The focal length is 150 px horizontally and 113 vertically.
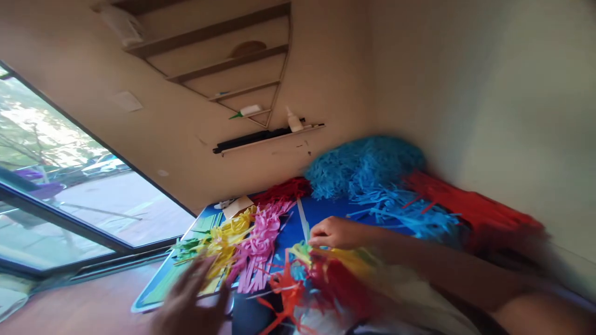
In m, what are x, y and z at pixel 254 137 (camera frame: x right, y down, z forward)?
(-0.226, -0.192, 0.704)

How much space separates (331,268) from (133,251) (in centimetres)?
194.0

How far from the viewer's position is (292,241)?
53.8 cm

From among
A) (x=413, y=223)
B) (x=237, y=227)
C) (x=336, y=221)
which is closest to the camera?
(x=336, y=221)

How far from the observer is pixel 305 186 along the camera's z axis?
794 millimetres

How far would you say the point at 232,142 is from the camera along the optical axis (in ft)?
2.362

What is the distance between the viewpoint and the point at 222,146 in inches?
28.44

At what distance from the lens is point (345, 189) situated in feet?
2.326

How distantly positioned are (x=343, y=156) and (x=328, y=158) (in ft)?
0.253

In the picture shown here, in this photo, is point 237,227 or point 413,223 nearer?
point 413,223

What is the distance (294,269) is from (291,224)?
8.74 inches

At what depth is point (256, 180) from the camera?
3.581 feet

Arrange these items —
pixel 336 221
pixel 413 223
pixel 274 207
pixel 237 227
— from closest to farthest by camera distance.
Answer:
1. pixel 336 221
2. pixel 413 223
3. pixel 237 227
4. pixel 274 207

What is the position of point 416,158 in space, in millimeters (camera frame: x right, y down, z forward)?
(506, -53, 649)

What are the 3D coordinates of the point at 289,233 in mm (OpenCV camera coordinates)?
(-47, 346, 576)

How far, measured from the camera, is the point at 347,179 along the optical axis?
71.4 cm

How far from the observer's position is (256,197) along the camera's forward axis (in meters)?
0.855

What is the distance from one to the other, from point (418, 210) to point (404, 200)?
0.058 metres

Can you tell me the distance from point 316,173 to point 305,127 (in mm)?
317

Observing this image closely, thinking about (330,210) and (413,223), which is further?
(330,210)

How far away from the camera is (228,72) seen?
610 millimetres

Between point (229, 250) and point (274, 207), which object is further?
point (274, 207)

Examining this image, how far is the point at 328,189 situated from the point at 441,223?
0.408m
